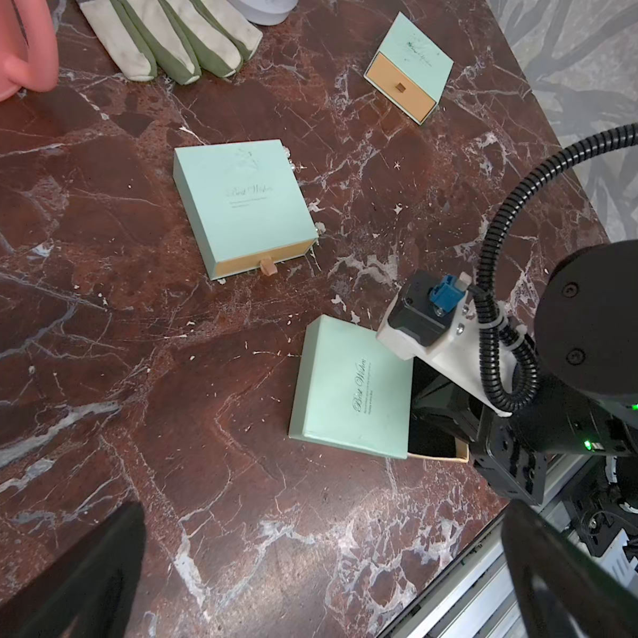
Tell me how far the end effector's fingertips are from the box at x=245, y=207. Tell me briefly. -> 24.2cm, roughly.
